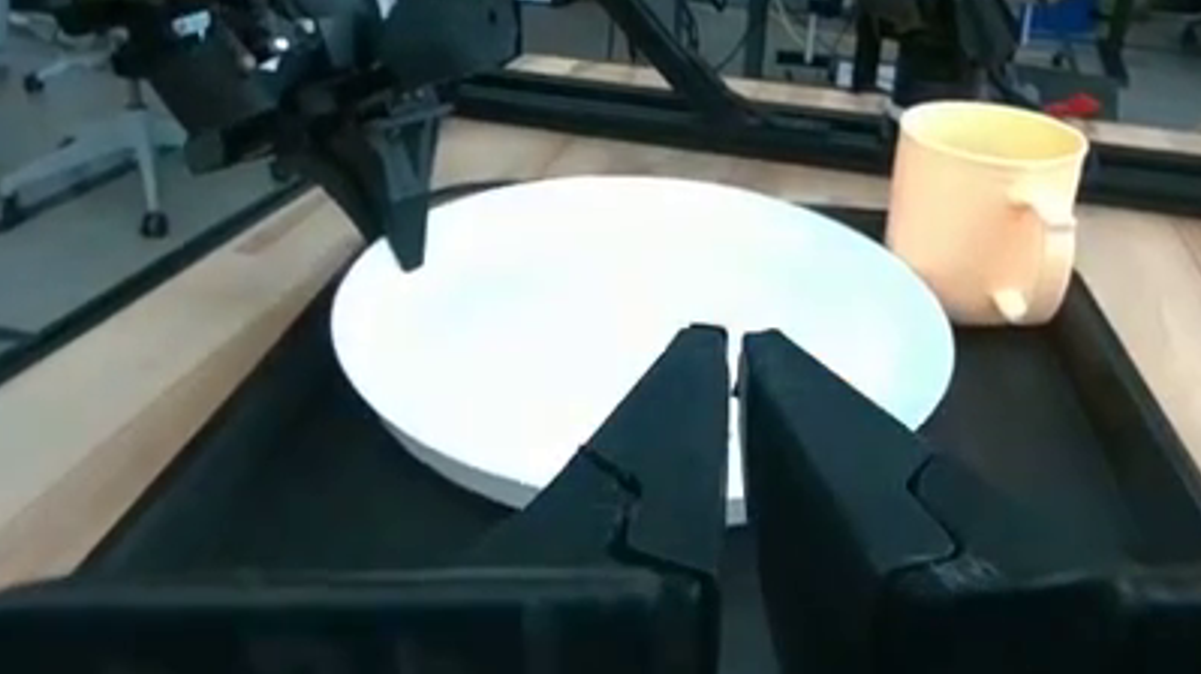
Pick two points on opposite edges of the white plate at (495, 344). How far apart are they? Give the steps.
Physical span ≈ 24.6 cm
Edges: (350, 379), (908, 269)
Span in the image = sqrt((908 - 350)^2 + (379 - 269)^2) = 569 px
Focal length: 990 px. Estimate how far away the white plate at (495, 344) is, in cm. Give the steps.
Distance = focal length * physical span / span in the image = 990 * 24.6 / 569 = 42.8 cm
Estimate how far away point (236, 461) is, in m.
0.349
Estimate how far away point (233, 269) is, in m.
0.502
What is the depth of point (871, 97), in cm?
76.5
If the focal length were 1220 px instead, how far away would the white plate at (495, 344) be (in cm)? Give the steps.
Distance = focal length * physical span / span in the image = 1220 * 24.6 / 569 = 52.7 cm
